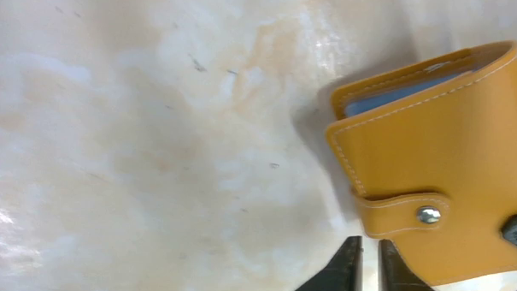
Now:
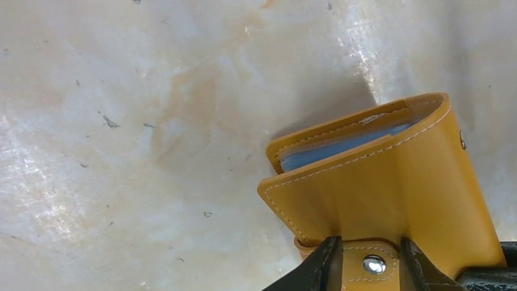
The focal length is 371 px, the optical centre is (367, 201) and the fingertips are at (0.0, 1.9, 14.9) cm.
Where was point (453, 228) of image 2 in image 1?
[506, 174]
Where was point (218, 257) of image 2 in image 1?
[278, 210]
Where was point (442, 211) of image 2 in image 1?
[499, 157]
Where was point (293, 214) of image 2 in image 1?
[355, 161]
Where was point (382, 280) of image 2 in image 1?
[435, 229]
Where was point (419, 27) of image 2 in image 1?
[465, 3]
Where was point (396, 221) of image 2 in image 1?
[452, 169]
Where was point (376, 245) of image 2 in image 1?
[431, 196]
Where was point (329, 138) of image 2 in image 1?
[393, 85]
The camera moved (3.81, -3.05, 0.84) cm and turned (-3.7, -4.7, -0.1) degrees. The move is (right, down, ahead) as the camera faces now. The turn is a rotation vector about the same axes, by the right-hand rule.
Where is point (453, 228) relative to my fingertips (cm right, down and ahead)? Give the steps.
Same point in image 1: (506, 174)
Lens distortion: small
Without the rotation = (506, 174) rotated by (3.7, 4.7, 0.1) degrees = (543, 149)
Shift in x = 543 - 453 = 90 px
Pixels from centre = 543 - 367 = 176 px
Depth = (focal length · move right - pixels from centre · move ahead) / shift = (371 · 3.81 - 176 · 0.84) / 90 = (1413.51 - 147.84) / 90 = 1265.67 / 90 = 14.1 cm
Right of the camera = (x - centre x) · depth / focal length = (453 - 367) · 14.1 / 371 = 3.3 cm
Down from the camera = (y - centre y) · depth / focal length = (228 - 201) · 14.1 / 371 = 1.0 cm
From the fingertips = (right, down, depth) - fingertips = (3.3, 1.0, 14.1) - (0.0, 1.9, 14.9) = (3.3, -0.9, -0.8) cm
Is that point where the fingertips would close? maybe
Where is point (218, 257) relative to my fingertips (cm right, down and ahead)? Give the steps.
Same point in image 1: (278, 210)
Lens distortion: small
Without the rotation = (278, 210) rotated by (3.7, 4.7, 0.1) degrees = (310, 186)
Shift in x = 310 - 218 = 92 px
Pixels from centre = 310 - 367 = -57 px
Depth = (focal length · move right - pixels from centre · move ahead) / shift = (371 · 3.81 - (-57) · 0.84) / 92 = (1413.51 - (-47.88)) / 92 = 1461.39 / 92 = 15.9 cm
Right of the camera = (x - centre x) · depth / focal length = (218 - 367) · 15.9 / 371 = -6.4 cm
Down from the camera = (y - centre y) · depth / focal length = (257 - 201) · 15.9 / 371 = 2.4 cm
From the fingertips = (right, down, depth) - fingertips = (-6.4, 2.4, 15.9) - (0.0, 1.9, 14.9) = (-6.4, 0.5, 1.0) cm
Is that point where the fingertips would close? no
